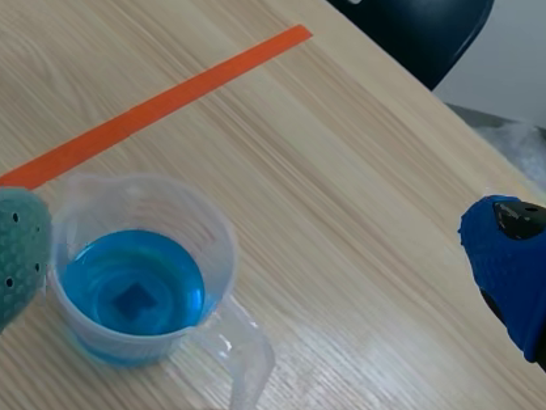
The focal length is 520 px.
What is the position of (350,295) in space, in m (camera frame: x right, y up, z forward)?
(0.059, -0.069, 0.389)

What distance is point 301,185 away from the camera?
16.82 inches

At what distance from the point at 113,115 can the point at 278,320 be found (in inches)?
7.89

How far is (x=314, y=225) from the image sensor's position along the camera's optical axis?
1.348ft

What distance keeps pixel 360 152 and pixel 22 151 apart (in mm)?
275

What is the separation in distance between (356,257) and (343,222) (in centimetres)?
3.2

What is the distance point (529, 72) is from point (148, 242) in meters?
1.512

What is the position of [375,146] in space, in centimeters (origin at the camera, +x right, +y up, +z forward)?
(9.7, 5.5, 47.9)

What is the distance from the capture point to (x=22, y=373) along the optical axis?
296 millimetres

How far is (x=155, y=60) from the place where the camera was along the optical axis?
0.445m

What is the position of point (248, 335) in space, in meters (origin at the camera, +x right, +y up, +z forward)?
(-0.012, -0.066, 0.261)

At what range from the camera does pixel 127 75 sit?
427 mm

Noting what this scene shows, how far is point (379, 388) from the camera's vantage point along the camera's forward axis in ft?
1.178

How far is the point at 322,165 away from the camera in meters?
0.445

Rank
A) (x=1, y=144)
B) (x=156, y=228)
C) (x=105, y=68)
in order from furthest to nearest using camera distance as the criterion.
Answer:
(x=105, y=68), (x=1, y=144), (x=156, y=228)

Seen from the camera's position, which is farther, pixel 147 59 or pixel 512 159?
pixel 512 159

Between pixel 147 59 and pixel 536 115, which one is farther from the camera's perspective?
pixel 536 115

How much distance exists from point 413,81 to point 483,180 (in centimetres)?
13.1

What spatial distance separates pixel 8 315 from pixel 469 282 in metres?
0.401

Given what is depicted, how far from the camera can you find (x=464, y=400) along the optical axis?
37.5 centimetres

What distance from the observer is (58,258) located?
0.260 meters

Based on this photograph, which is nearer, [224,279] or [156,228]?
[224,279]

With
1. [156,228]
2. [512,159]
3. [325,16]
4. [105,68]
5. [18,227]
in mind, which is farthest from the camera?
[512,159]
